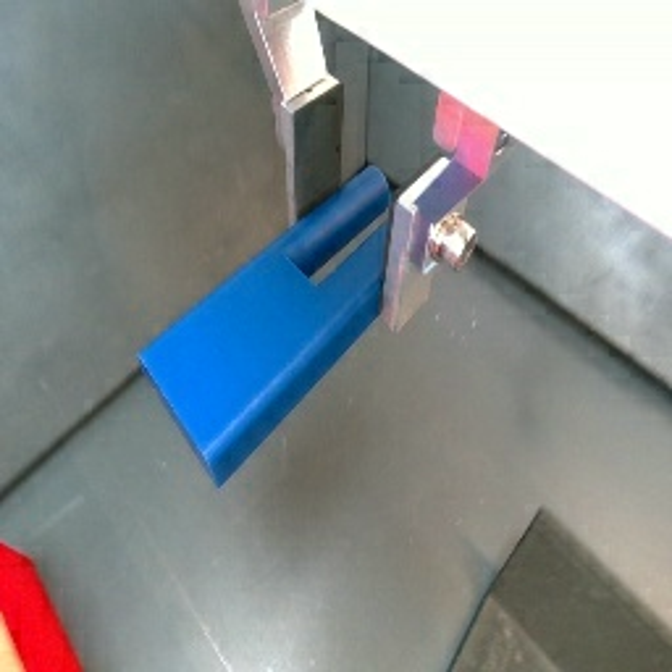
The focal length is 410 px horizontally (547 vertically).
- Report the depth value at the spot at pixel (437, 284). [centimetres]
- 29.0 cm.
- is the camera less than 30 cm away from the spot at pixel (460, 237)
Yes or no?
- Yes.
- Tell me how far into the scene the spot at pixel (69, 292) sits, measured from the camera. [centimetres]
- 22.9 cm.
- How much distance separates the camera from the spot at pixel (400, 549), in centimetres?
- 21.0 cm.
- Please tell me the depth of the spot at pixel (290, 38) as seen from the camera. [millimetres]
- 126 mm.
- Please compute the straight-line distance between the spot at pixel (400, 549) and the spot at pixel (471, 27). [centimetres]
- 18.5 cm.
